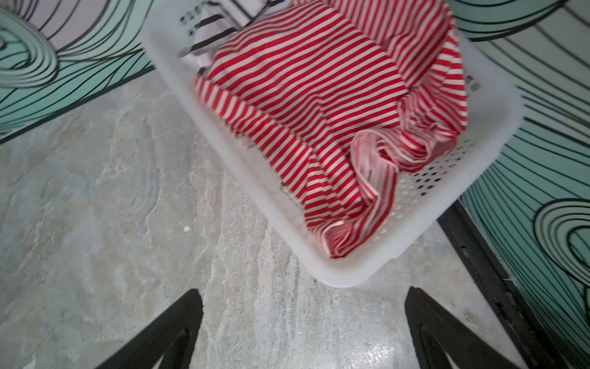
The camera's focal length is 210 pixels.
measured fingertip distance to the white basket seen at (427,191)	6 in
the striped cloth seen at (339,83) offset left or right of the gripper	right: 2 in
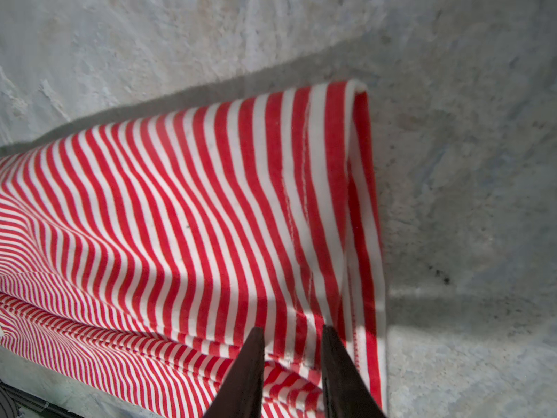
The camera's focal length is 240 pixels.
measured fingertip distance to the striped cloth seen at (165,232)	3 in
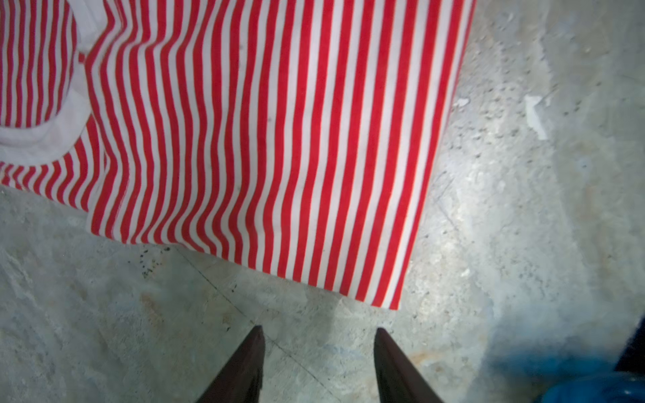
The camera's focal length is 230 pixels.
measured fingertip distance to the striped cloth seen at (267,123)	4 in
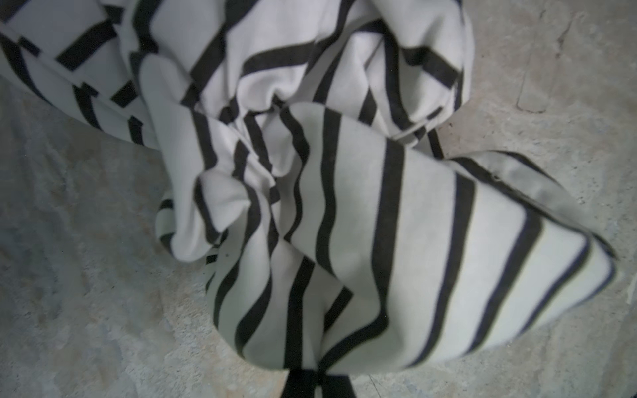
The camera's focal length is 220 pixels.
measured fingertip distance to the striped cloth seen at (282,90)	4 in
